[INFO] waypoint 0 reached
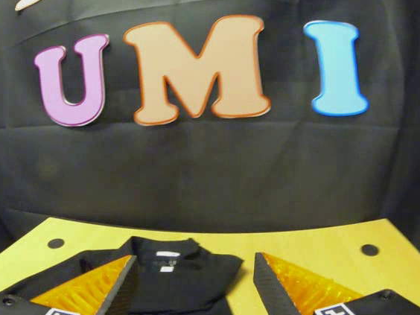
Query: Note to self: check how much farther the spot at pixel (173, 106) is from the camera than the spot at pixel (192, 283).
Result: 26.1 centimeters
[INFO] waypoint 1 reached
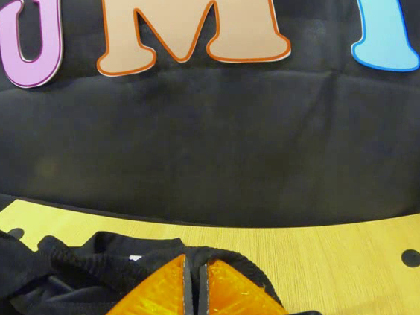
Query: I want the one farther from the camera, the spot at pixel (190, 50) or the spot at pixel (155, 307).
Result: The spot at pixel (190, 50)
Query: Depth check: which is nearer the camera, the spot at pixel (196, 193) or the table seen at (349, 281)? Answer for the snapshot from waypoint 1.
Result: The table seen at (349, 281)
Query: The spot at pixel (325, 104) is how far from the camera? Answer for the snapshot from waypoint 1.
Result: 40.5 centimeters
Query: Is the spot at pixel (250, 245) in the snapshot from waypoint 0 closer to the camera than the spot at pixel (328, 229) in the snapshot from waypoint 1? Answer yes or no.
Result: No
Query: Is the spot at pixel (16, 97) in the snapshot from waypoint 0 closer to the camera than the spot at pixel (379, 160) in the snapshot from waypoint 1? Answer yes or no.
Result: No
